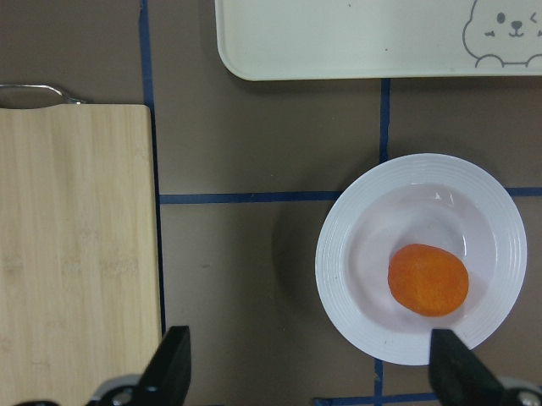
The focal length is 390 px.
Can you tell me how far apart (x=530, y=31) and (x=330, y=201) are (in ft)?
0.902

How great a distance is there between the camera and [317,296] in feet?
1.420

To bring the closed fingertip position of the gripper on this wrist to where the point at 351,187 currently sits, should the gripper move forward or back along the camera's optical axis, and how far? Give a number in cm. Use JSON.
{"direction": "forward", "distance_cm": 22.4}

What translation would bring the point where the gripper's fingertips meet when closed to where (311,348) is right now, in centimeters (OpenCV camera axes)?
(3.0, 10.4, 27.9)

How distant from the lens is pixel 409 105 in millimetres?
413

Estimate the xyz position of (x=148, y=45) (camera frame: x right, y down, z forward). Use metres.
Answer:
(-0.123, -0.157, 0.387)

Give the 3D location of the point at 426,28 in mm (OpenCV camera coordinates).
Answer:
(157, -181, 401)

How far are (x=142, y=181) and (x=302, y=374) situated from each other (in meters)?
0.274

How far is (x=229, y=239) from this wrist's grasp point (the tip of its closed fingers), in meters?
0.264

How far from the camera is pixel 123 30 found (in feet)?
1.258

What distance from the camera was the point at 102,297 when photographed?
406 mm

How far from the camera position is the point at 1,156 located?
38.4 cm

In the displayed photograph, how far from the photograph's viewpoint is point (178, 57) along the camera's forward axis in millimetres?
390

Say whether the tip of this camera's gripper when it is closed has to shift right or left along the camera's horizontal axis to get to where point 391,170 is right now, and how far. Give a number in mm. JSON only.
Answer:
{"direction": "right", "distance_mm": 104}

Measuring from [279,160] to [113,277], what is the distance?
20.9 centimetres

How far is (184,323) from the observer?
42.4 cm

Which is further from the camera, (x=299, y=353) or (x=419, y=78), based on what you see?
(x=299, y=353)

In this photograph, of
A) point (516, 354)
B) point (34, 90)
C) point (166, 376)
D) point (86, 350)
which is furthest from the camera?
point (516, 354)

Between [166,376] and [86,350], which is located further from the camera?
[86,350]

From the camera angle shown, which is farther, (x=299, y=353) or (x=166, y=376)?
(x=299, y=353)

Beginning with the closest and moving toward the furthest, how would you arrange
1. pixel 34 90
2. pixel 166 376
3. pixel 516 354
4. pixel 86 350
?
1. pixel 166 376
2. pixel 34 90
3. pixel 86 350
4. pixel 516 354

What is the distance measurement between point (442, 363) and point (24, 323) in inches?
16.50

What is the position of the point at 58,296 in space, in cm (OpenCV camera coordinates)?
(-22.0, 9.4, 40.3)

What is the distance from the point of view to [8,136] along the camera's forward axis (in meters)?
0.383

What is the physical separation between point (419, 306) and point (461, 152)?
174 millimetres

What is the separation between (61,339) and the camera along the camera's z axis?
408 millimetres

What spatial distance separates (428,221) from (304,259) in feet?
0.458
